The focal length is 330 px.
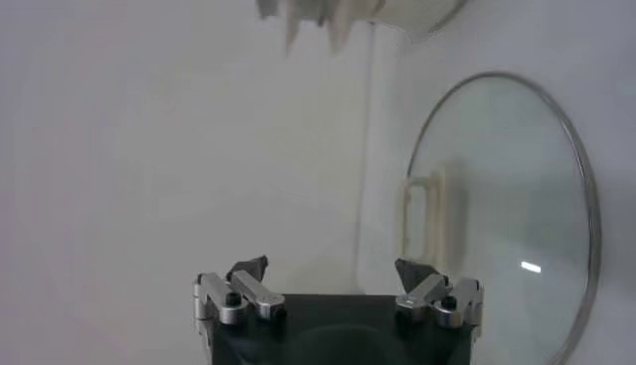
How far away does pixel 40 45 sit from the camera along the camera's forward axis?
0.62m

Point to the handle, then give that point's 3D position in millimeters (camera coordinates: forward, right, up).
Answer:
(421, 217), at (422, 132, -44)

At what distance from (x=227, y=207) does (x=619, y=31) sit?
625 millimetres

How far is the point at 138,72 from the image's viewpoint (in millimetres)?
645

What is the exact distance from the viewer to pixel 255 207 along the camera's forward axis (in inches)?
26.93

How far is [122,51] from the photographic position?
0.64m

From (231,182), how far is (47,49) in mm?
432

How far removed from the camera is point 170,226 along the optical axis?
0.67 meters

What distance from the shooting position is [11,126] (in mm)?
622

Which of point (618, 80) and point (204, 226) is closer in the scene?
point (618, 80)

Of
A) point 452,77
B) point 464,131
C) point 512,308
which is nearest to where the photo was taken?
point 512,308

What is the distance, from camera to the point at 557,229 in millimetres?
232

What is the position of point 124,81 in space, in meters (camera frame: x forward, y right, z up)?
(0.643, -0.387, 0.202)

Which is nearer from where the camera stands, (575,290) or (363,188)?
(575,290)

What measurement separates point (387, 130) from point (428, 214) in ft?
0.72

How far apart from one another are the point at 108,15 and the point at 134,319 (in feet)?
2.02

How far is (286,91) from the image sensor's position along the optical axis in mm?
677

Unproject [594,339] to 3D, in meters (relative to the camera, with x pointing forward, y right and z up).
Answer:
(0.205, 0.174, -0.099)
